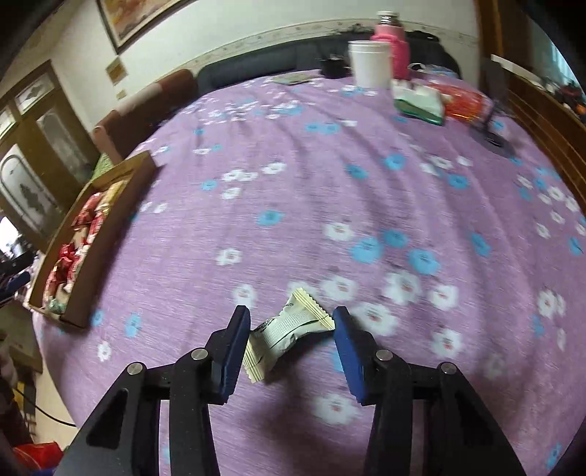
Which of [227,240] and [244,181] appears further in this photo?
[244,181]

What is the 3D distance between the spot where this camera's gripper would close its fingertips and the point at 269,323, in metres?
0.014

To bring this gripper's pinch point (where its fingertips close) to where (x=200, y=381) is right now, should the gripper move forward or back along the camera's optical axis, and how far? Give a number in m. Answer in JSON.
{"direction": "back", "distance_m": 0.067}

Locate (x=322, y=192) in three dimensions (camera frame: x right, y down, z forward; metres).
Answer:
(0.029, -0.054, 0.194)

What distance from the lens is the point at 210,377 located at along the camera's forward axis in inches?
2.63

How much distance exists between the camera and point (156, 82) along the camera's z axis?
110.4cm

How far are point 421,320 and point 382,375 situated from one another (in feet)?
0.211

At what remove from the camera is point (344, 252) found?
0.154 meters

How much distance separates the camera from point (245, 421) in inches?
4.03

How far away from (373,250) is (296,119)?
246 mm

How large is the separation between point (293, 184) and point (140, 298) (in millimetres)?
183

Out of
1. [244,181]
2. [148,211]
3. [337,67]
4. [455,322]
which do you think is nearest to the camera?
[455,322]

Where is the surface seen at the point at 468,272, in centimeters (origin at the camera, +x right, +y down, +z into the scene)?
(12.2, 1.4, 11.7)

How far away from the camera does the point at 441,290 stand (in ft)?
0.388

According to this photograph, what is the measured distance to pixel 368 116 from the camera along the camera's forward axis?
0.254 m

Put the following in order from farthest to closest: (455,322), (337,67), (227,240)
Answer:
(337,67) → (227,240) → (455,322)

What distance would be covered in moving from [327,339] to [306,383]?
0.028 metres

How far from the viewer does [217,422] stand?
104 millimetres

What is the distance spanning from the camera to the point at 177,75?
1227mm

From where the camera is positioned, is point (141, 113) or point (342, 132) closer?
point (342, 132)

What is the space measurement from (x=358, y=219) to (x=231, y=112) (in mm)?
389

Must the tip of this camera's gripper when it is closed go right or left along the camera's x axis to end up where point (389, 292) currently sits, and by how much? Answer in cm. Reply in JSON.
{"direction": "right", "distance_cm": 6.1}

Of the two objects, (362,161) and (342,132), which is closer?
(362,161)

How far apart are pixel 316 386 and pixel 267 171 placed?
0.207 metres

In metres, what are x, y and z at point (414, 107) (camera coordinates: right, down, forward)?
(0.177, -0.206, 0.233)

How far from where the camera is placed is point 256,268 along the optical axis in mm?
163

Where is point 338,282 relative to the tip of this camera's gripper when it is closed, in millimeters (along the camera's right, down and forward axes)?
(31, -17, 13)
